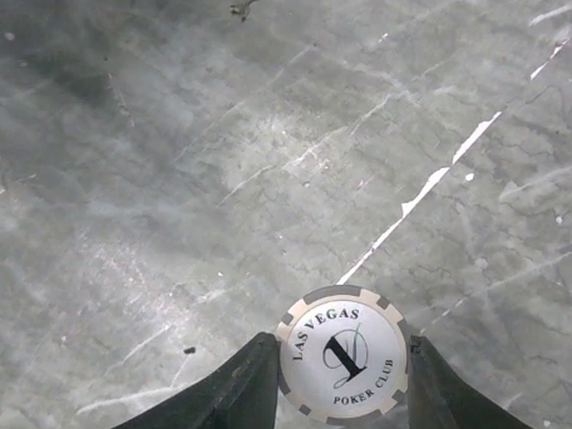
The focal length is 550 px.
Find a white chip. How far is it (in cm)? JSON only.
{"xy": [344, 329], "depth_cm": 15.1}
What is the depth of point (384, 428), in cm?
20.4
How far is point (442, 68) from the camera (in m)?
0.20
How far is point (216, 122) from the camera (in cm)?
19.8
